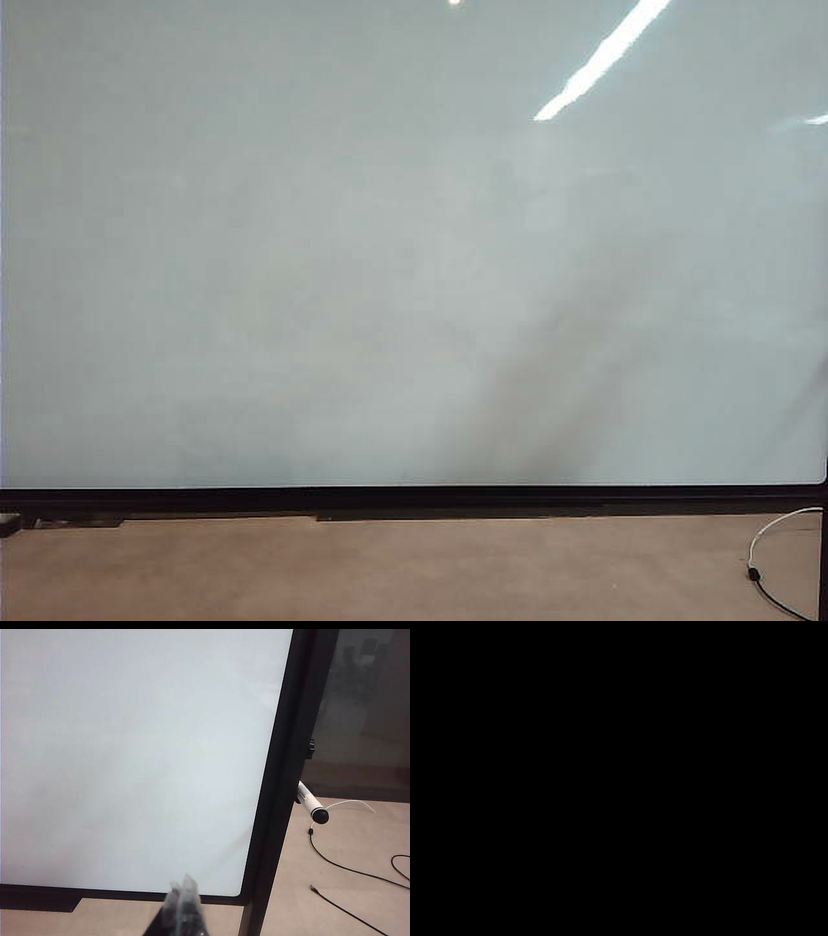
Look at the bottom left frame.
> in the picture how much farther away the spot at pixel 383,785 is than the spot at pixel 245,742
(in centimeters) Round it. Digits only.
181
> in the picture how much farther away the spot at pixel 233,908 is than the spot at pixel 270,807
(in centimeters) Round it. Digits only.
85
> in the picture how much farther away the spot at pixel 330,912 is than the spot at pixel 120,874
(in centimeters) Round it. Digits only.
84
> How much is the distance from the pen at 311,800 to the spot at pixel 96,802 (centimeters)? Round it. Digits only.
23
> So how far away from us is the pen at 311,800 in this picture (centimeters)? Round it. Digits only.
29
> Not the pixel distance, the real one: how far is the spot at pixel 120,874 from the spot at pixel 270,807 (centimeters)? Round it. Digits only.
21
